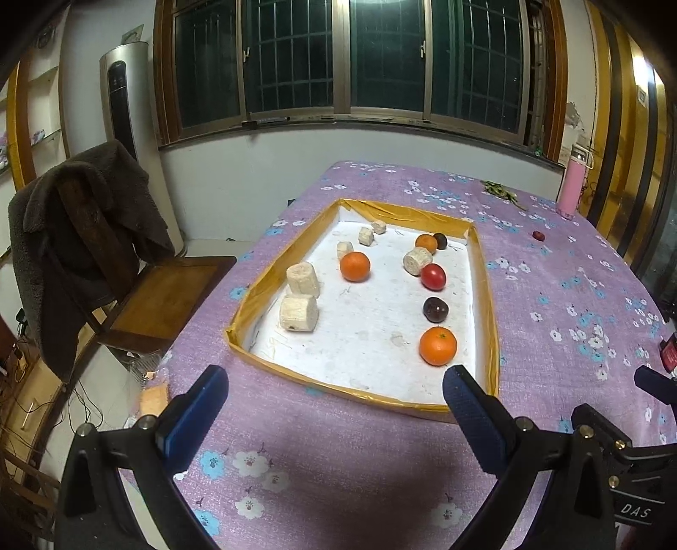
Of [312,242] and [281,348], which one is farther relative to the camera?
[312,242]

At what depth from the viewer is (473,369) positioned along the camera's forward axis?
0.678 feet

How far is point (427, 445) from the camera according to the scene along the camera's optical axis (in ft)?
0.522

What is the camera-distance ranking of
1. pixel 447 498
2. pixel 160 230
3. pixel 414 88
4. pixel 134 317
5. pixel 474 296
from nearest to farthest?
1. pixel 447 498
2. pixel 474 296
3. pixel 134 317
4. pixel 160 230
5. pixel 414 88

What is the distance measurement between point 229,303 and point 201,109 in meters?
1.820

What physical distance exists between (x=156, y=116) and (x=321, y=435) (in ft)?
6.788

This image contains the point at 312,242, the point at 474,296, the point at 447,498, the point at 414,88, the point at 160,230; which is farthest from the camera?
the point at 414,88

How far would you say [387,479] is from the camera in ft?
0.462

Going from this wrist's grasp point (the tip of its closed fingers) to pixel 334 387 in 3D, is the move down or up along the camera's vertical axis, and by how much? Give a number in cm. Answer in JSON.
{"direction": "down", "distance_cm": 2.9}

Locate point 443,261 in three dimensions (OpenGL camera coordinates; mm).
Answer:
(151, 41, -337)

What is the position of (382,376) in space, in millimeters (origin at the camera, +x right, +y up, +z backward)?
(40, -72, -208)

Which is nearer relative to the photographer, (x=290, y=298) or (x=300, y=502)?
(x=300, y=502)

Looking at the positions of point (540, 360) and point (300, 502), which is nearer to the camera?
point (300, 502)

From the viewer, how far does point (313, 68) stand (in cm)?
114.4

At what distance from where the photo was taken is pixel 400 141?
1.182 metres

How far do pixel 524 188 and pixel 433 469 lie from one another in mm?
1600

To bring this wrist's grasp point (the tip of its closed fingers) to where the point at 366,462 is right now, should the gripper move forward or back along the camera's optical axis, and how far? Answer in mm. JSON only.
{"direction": "forward", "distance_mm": 22}

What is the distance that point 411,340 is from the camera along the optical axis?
0.779 feet

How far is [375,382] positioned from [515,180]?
5.016 ft

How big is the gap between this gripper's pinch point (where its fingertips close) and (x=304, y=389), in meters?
0.086

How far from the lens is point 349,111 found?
1222 mm

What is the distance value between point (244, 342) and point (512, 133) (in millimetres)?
1705

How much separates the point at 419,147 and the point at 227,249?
1.438 m

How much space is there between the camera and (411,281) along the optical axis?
306mm

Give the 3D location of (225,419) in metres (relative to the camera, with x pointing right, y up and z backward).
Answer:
(-0.085, -0.101, -0.173)

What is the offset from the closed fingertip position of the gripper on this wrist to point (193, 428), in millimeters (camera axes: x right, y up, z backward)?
(-46, -11, 62)

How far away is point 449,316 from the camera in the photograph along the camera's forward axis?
259 mm
